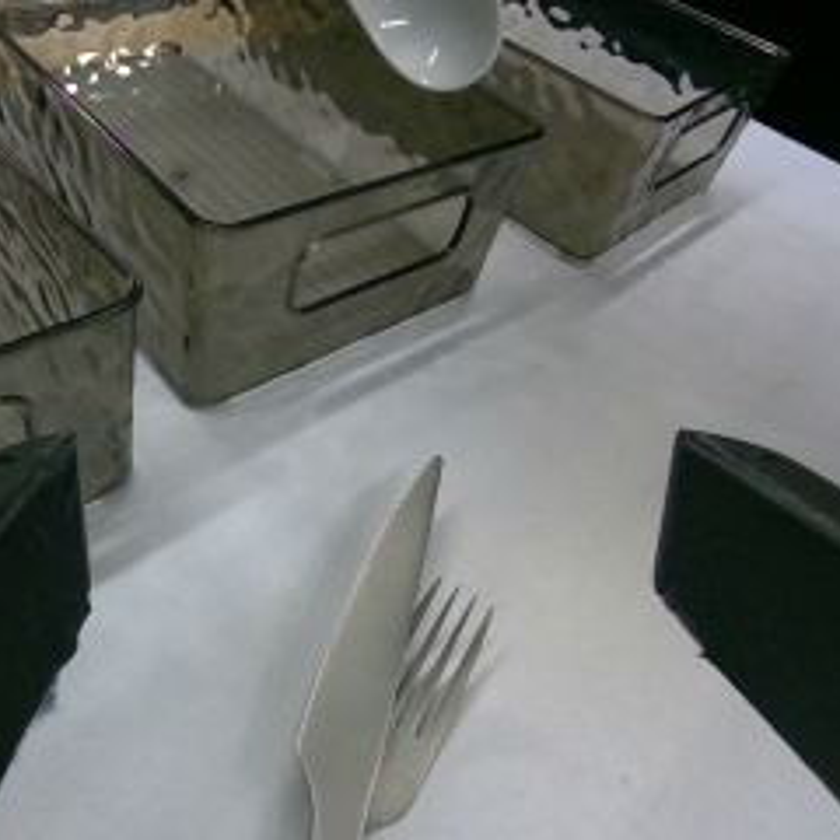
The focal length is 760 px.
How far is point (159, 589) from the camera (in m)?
0.218
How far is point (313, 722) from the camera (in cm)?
18.1
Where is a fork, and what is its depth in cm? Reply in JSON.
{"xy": [432, 687], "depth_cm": 21.1}
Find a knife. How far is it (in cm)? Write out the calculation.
Location: (348, 715)
Opposite edges: (333, 638), (401, 655)
Size in the image = √((401 - 333)² + (655 - 638)²) = 70 px
Physical size ≈ 1.8 cm
Distance from the camera = focal length × physical size / size in the image = 760 × 1.8 / 70 = 19.5 cm
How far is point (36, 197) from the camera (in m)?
0.212
